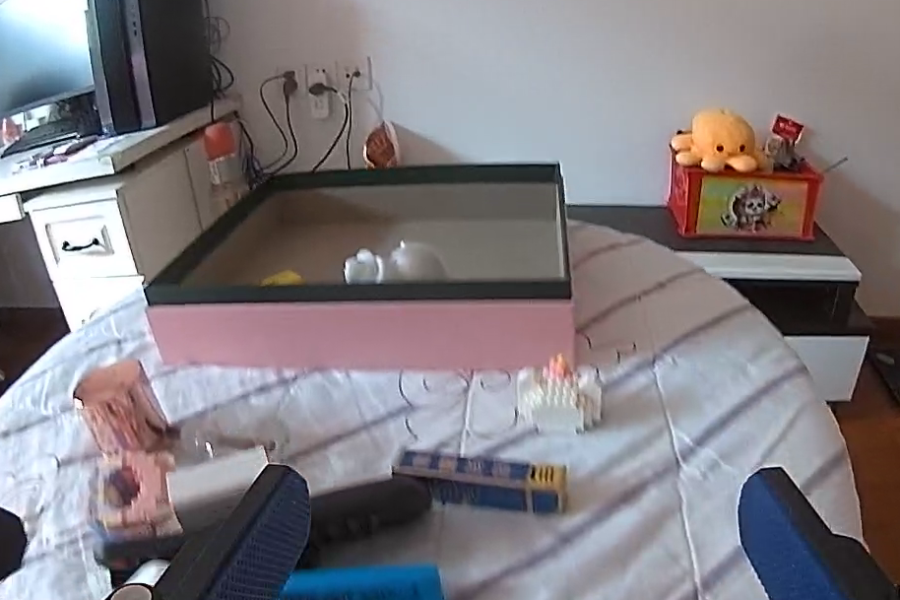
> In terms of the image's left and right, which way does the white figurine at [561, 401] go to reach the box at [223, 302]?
left
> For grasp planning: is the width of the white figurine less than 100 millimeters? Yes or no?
Yes.
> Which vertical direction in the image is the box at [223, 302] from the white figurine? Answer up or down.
up
